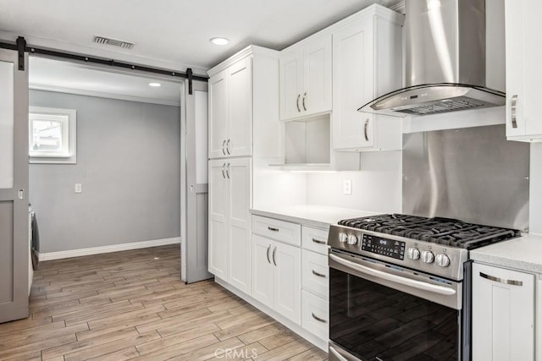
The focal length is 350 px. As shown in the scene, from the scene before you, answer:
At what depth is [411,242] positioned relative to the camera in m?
1.68

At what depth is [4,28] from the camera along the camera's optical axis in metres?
2.76

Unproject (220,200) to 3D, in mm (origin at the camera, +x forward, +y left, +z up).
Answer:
(3512, 512, -206)

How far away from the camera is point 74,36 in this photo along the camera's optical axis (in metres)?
2.98

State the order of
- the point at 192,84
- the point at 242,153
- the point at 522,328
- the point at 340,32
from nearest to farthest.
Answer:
the point at 522,328 → the point at 340,32 → the point at 242,153 → the point at 192,84

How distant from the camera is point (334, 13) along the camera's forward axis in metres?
2.57

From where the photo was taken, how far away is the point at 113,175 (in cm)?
520

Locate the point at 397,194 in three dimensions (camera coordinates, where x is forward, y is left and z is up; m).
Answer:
(2.50, -0.91, -0.10)

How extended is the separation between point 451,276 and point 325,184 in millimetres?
1678

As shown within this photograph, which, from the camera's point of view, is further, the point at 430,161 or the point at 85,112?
the point at 85,112

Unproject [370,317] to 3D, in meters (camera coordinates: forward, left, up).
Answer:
(1.90, -0.55, -0.75)

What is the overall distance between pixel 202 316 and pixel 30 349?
1213 mm

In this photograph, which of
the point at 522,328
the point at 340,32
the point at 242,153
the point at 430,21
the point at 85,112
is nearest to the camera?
the point at 522,328

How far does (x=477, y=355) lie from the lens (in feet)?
4.96

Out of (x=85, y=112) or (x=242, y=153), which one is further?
(x=85, y=112)

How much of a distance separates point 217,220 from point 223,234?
0.19m

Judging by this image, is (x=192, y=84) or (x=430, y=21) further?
(x=192, y=84)

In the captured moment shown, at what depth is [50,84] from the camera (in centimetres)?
457

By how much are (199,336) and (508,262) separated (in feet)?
6.87

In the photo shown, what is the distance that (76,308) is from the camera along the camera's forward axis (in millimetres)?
3135

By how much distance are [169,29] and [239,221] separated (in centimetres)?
175

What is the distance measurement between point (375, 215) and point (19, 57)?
10.2 ft

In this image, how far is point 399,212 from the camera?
247 cm
